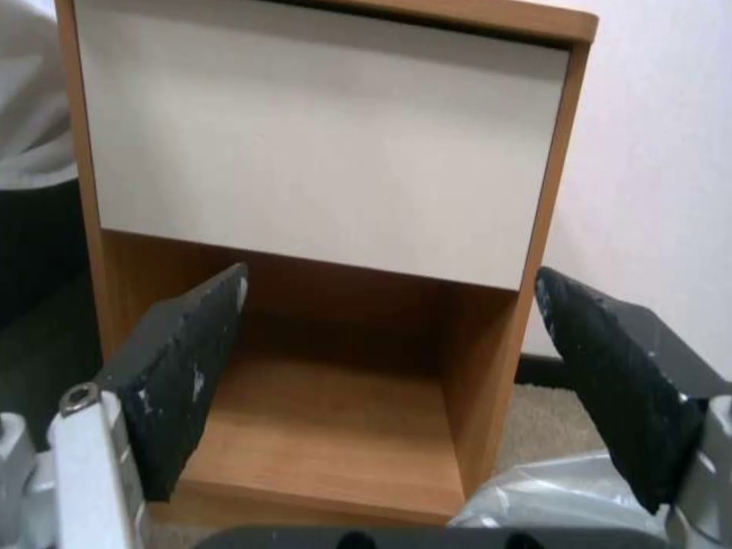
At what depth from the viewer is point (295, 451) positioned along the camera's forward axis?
1.475ft

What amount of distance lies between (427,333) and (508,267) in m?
0.364

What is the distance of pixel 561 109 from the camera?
0.272 metres

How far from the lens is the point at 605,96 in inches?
22.19

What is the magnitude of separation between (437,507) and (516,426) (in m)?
0.289

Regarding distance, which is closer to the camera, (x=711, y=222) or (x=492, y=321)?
(x=492, y=321)

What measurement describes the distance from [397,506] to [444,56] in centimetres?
33.8

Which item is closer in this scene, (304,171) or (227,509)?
(304,171)

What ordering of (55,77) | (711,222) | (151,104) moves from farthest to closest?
(711,222)
(55,77)
(151,104)

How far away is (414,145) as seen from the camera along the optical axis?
0.912 ft

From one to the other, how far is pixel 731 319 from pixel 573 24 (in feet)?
2.154

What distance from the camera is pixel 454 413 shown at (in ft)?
1.610

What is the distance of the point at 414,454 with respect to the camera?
0.467 meters

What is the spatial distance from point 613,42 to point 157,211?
618 millimetres

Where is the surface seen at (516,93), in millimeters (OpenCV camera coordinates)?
(106, -96, 267)

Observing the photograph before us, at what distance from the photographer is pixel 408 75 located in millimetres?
263

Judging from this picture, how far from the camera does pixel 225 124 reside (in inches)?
10.99

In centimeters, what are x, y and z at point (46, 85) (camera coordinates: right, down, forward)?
(-28.9, -12.9, 33.8)

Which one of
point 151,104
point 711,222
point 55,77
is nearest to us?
point 151,104

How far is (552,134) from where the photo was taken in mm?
277

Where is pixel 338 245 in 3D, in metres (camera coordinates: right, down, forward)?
(-0.022, -0.018, 0.304)

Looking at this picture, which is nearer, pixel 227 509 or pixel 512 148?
pixel 512 148

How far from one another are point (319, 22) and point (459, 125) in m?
0.111
